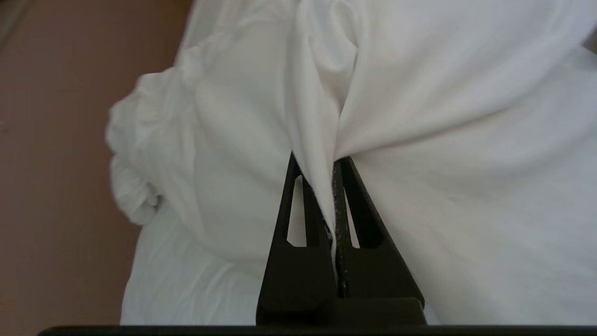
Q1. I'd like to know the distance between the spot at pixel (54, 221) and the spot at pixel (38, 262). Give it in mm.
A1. Around 186 millimeters.

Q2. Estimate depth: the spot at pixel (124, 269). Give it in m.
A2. Around 1.564 meters.

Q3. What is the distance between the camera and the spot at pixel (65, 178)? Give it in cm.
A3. Around 148.4 centimeters.

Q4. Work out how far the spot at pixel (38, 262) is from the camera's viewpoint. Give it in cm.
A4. Around 132.8 centimeters.

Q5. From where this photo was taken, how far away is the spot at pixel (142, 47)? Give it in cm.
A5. Around 199.6 centimeters.

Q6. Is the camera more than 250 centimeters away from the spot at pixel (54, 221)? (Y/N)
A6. N.

